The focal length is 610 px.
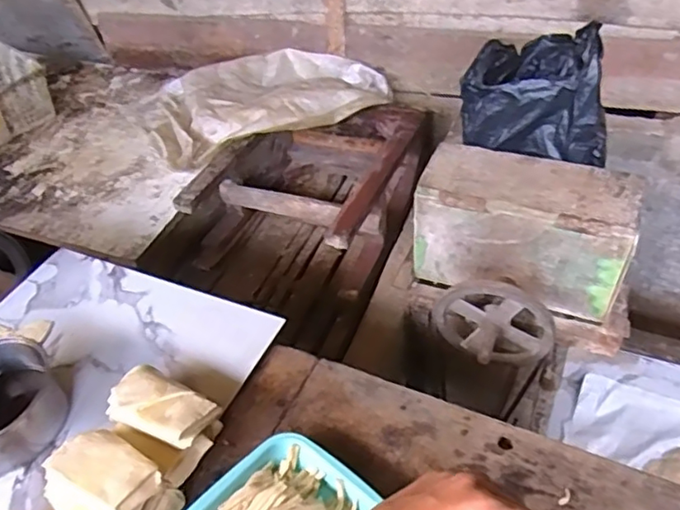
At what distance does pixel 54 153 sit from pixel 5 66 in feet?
1.572

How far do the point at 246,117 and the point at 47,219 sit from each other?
0.565 meters

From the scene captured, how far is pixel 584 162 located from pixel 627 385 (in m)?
0.850

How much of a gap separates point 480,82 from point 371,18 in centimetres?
77.8

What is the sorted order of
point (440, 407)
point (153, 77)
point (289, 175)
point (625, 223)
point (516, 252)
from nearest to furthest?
point (440, 407)
point (625, 223)
point (516, 252)
point (289, 175)
point (153, 77)

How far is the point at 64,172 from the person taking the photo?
1.685 meters

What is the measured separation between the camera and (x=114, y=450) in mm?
728

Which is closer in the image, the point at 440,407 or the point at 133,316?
the point at 440,407

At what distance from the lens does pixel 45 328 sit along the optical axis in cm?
96.6

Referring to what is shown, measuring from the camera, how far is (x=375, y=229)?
1.465 meters

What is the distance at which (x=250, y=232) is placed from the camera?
1644 mm

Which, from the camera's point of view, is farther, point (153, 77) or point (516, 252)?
point (153, 77)

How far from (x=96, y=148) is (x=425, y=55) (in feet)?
3.223

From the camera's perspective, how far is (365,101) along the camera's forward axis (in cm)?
163.5

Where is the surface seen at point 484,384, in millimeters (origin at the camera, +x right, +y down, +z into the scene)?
(290, 260, 1243)

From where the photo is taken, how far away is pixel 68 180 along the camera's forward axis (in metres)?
1.659

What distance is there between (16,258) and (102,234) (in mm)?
299

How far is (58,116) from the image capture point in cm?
185.9

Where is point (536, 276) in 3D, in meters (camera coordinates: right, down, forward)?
(0.343, 0.037, 1.078)

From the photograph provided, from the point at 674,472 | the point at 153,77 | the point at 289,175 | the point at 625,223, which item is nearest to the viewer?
the point at 625,223

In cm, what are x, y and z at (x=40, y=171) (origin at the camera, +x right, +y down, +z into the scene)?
(-84.2, -23.5, 170.0)

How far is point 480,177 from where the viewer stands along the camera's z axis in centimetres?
103.9

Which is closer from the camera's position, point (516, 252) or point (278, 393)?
point (278, 393)
